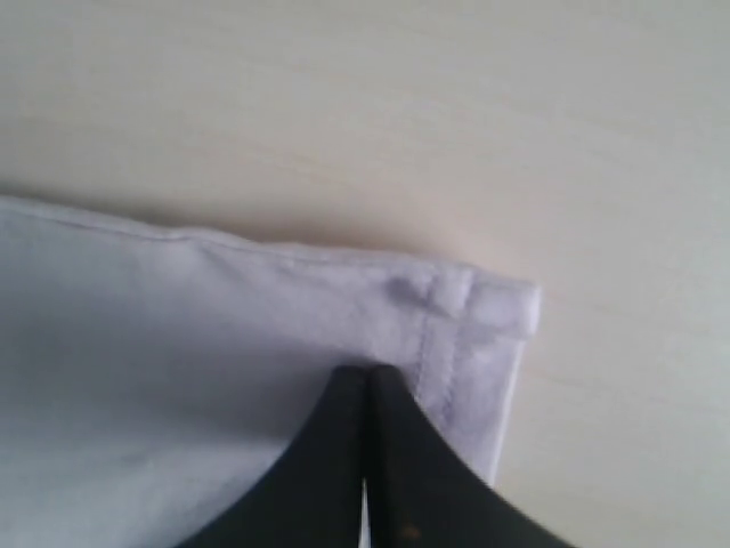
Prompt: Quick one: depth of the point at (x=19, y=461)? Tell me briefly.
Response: Approximately 12.0 centimeters.

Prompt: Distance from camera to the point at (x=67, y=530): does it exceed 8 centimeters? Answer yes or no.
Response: Yes.

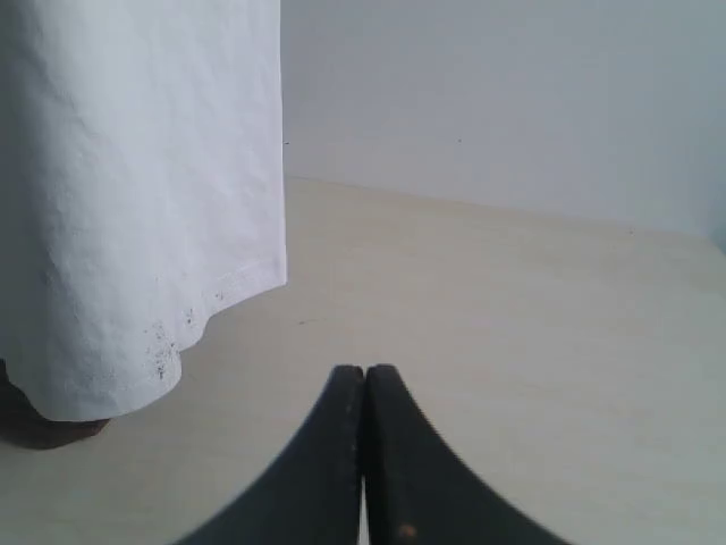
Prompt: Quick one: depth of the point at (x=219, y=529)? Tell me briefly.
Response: Approximately 6.2 centimeters.

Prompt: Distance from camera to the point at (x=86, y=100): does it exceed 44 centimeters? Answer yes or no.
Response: No.

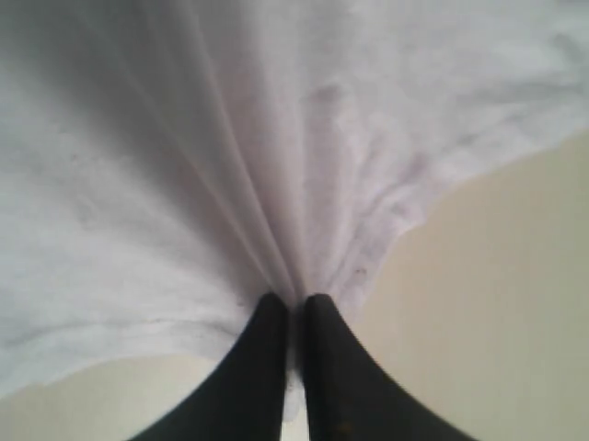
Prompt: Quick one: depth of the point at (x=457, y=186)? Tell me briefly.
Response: Approximately 20.8 centimeters.

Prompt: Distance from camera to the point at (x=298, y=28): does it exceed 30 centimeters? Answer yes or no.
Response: No.

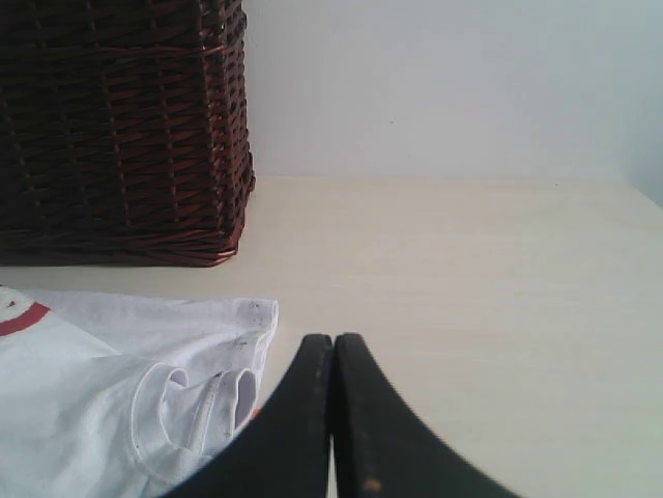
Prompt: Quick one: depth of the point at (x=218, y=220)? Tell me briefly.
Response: Approximately 49.0 centimeters.

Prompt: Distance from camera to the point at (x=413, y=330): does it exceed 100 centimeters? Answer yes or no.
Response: No.

